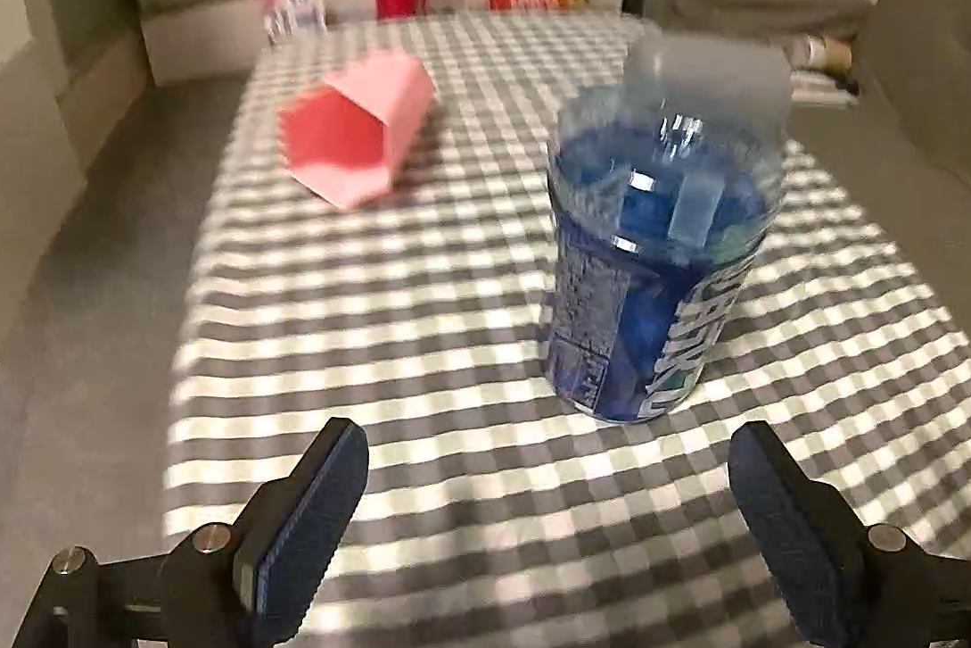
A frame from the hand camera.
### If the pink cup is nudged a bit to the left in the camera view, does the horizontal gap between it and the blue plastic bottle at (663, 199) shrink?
no

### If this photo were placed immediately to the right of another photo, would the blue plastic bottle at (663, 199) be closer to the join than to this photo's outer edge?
no

